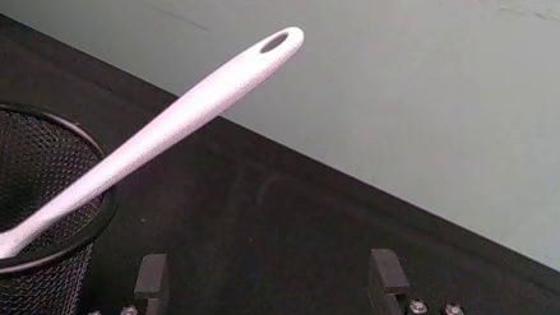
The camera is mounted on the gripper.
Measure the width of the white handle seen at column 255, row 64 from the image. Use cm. 1.2 centimetres
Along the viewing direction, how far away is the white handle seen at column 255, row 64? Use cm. 17.1 centimetres
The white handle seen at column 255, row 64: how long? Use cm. 13.0 centimetres
